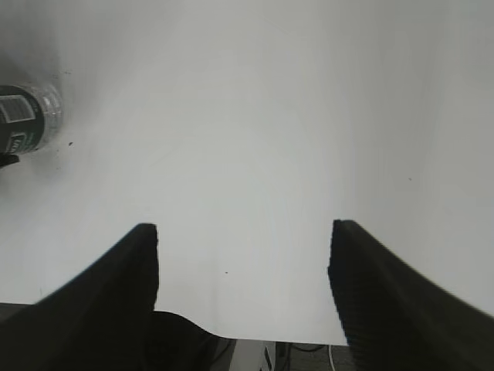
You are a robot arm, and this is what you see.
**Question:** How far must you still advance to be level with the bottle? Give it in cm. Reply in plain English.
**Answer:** The approach depth from the fingertips to the bottle is about 19.5 cm.

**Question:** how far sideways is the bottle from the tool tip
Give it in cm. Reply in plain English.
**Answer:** For the fingers to line up with the bottle, the hand should shift 16.3 cm to the left.

